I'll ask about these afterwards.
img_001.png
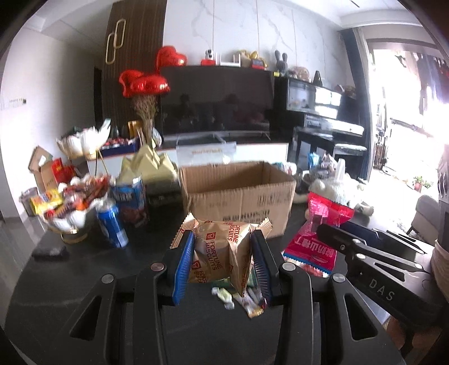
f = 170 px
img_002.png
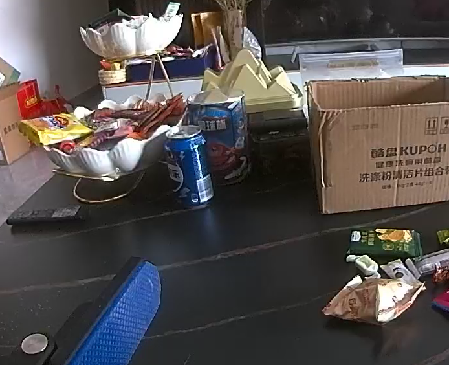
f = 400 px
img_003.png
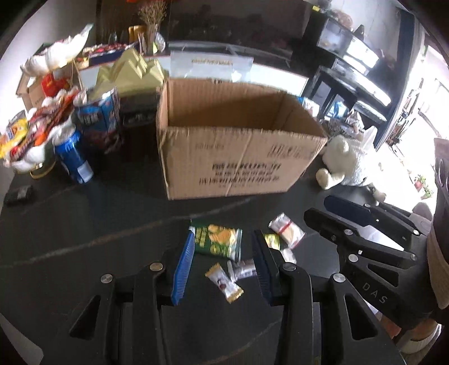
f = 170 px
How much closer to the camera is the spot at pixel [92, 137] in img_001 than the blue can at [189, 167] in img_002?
199 mm
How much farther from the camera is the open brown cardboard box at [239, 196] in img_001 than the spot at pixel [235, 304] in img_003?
106 mm
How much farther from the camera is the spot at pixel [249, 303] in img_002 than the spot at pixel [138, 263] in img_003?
187 mm
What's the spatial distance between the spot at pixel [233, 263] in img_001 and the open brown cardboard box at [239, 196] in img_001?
216 mm
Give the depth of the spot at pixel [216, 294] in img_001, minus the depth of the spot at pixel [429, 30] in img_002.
-1389 mm
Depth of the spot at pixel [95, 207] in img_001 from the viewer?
329 mm
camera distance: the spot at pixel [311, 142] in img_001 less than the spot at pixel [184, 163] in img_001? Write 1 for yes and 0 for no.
0
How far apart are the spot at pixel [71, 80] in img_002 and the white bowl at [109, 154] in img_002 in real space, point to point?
3009 mm
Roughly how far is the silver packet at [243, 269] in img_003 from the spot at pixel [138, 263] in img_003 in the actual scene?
155 mm
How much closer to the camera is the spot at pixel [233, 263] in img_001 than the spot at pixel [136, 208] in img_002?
522 mm
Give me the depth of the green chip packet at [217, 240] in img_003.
252 mm
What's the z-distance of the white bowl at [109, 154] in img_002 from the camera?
574 mm
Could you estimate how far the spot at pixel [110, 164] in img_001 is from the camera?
1273 mm
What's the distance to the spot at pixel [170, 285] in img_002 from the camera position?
449 mm
